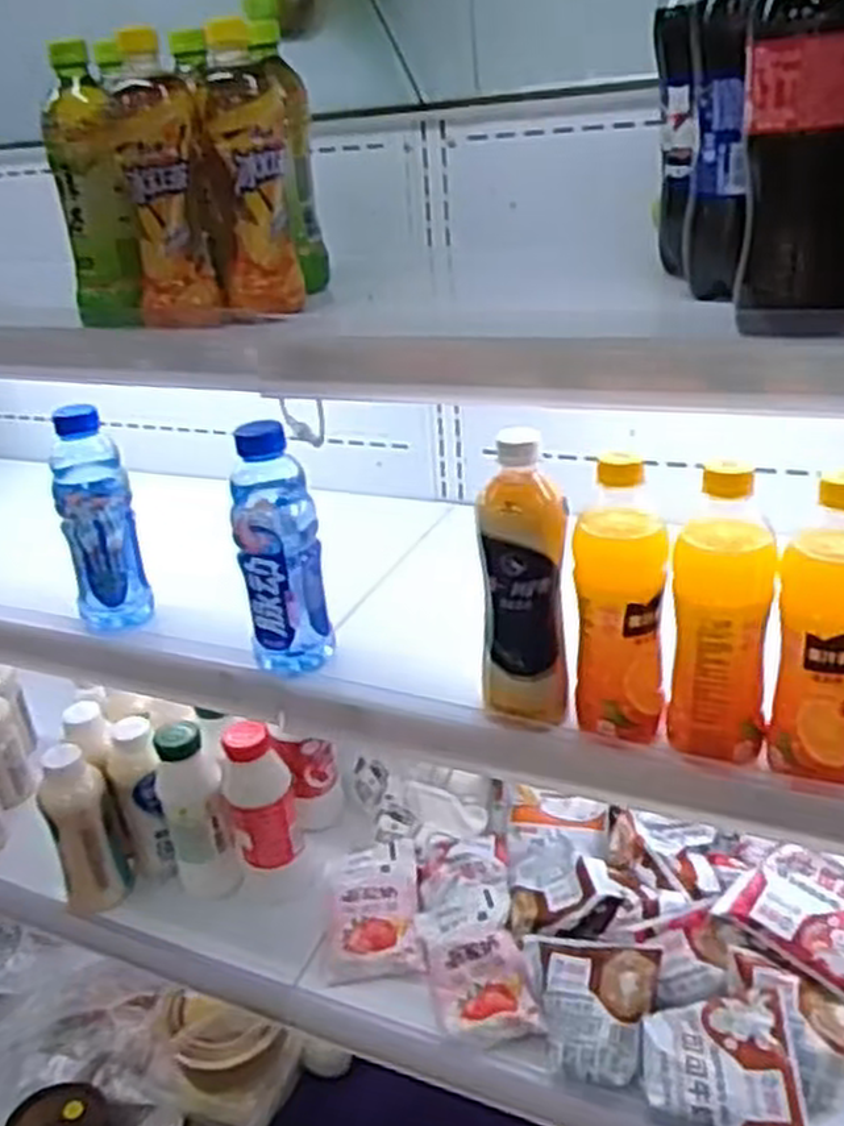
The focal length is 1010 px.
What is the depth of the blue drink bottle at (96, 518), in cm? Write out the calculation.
Edges: (71, 404), (123, 630)
Physical size ≈ 21.2 cm
Apparent size = √((123 - 71)² + (630 - 404)²) = 232 px
Distance from the camera = focal length × physical size / apparent size = 1010 × 21.2 / 232 = 92.3 cm
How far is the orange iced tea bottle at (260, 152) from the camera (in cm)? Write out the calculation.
Edges: (232, 17), (269, 319)
Physical size ≈ 23.8 cm
Apparent size = √((269 - 232)² + (319 - 17)²) = 304 px
Distance from the camera = focal length × physical size / apparent size = 1010 × 23.8 / 304 = 79.1 cm
